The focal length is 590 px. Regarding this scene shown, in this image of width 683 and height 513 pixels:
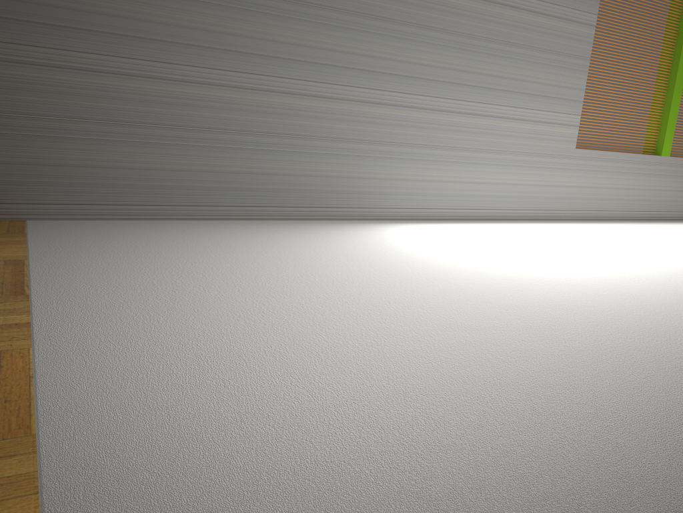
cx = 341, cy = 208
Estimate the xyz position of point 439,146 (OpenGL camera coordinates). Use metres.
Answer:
(0.76, 0.49, -4.61)

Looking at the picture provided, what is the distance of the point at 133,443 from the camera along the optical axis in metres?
1.34

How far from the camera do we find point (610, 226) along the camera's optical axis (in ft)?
17.7

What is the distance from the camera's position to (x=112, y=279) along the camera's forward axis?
2468 mm

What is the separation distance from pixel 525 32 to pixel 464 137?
1007mm

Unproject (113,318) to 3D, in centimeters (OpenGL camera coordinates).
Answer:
(-79, -38, -205)

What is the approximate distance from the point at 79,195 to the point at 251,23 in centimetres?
148

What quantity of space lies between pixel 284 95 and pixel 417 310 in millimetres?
1997

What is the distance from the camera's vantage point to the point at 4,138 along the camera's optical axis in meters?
3.21

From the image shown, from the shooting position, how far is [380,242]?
3.70 metres

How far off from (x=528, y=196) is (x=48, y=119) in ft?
12.5

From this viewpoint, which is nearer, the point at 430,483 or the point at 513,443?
the point at 430,483

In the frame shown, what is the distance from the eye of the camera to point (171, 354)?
5.97ft

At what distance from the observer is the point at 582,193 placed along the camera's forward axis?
5497 millimetres

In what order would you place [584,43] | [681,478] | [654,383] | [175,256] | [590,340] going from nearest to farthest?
[681,478] < [654,383] < [590,340] < [175,256] < [584,43]

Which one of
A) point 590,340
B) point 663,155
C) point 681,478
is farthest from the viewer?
point 663,155

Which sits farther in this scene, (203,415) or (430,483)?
(203,415)

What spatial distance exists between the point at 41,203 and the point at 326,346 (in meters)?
2.20

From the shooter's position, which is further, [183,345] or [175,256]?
[175,256]

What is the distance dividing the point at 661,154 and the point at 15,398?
241 inches

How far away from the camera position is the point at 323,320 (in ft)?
7.34

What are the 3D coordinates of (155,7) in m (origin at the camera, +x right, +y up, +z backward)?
(-1.09, 1.18, -3.44)

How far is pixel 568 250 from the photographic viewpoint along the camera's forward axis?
4059 millimetres
